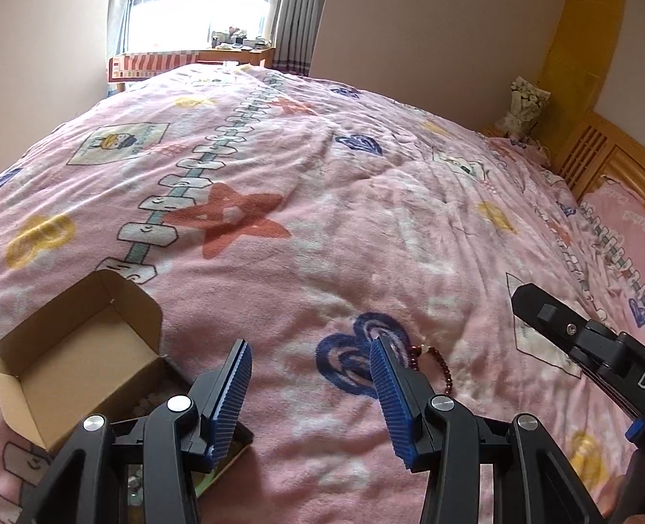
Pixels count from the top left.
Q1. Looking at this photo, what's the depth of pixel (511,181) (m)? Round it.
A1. The estimated depth of pixel (511,181) from the camera is 0.88 metres.

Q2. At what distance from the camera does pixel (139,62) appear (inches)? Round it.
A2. The camera sees pixel (139,62) at a depth of 56 inches.

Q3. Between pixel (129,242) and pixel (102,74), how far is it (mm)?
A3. The distance of pixel (102,74) from pixel (129,242) is about 1961 millimetres.

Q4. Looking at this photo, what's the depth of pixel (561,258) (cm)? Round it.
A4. Pixel (561,258) has a depth from the camera of 60 centimetres.

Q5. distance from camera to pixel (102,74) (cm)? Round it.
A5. The camera sees pixel (102,74) at a depth of 128 centimetres.

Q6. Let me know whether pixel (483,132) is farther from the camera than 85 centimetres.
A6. yes

